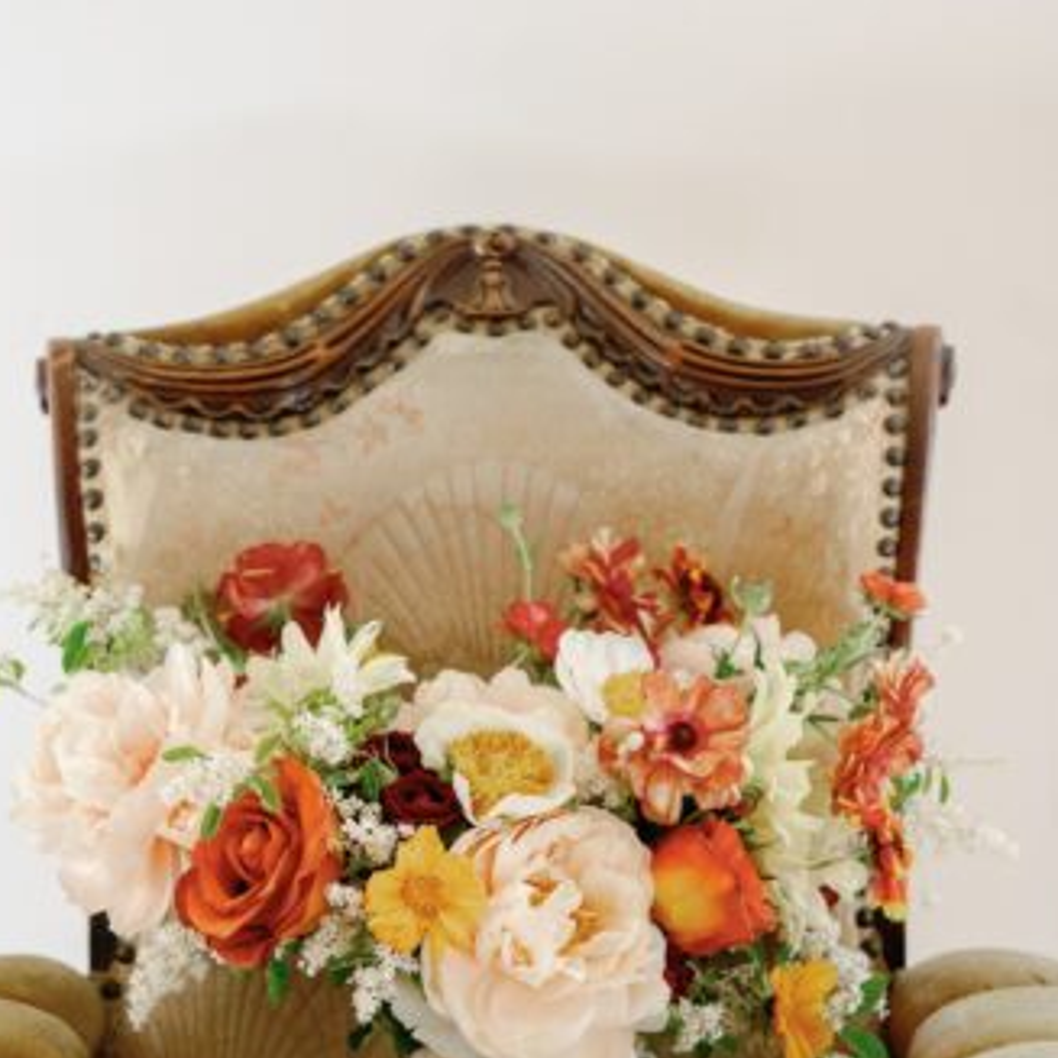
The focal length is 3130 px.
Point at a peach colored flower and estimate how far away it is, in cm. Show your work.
Pixel: (124, 781)
Edge pixels: (82, 907), (176, 645)
Apparent size = sqrt((176 - 82)^2 + (907 - 645)^2) = 278 px
True size: about 14.3 cm
Distance = focal length * true size / apparent size = 3130 * 14.3 / 278 = 161.0 cm
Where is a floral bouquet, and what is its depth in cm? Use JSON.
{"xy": [509, 891], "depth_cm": 155.3}
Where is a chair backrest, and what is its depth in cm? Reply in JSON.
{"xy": [431, 558], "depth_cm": 190.4}
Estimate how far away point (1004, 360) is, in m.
2.180
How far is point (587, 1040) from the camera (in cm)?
158.6
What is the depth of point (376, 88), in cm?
216.4
